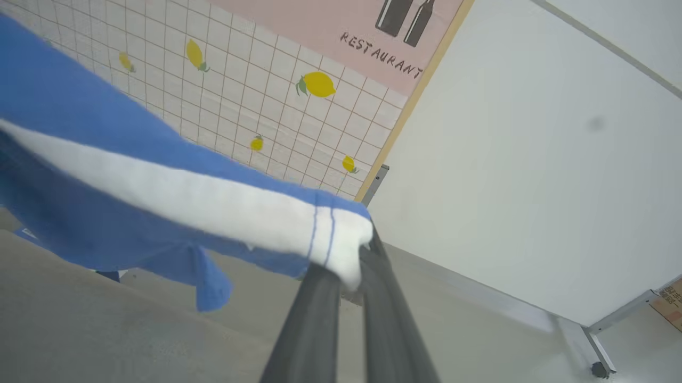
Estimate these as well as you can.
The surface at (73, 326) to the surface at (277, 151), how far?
I'd say 47.8 centimetres.

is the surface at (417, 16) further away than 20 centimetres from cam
yep

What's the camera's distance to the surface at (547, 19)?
Looks like 55.5 centimetres.

